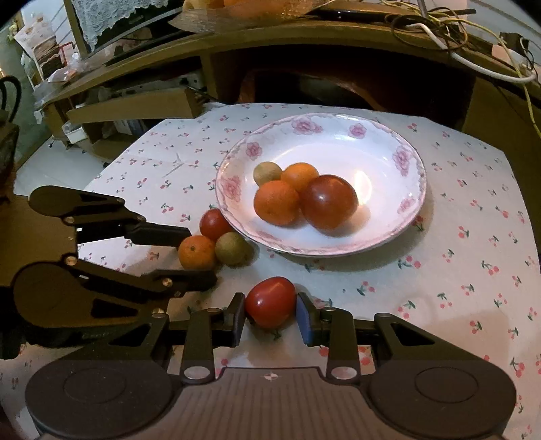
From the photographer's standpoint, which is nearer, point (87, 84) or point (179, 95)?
point (179, 95)

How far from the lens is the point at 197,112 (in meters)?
0.366

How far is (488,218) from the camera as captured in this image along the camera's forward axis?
0.170 m

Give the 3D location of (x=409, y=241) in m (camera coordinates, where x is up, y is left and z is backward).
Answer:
(-0.003, -0.107, -0.177)

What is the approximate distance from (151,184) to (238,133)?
0.428 ft

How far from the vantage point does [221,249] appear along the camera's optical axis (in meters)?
0.182

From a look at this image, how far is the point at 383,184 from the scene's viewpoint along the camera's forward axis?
0.203 metres

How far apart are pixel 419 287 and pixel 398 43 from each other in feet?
0.873

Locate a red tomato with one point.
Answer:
[270,301]

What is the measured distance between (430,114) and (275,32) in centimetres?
25.1

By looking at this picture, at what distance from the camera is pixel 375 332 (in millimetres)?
80

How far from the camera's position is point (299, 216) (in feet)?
0.662

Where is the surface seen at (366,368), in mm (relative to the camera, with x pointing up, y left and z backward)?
(-76, -54, -124)

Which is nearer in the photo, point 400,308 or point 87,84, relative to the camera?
point 400,308

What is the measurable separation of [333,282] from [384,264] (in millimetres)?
41

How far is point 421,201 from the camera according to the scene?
0.154 m

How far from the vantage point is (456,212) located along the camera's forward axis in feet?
0.596

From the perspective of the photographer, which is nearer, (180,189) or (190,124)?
(180,189)
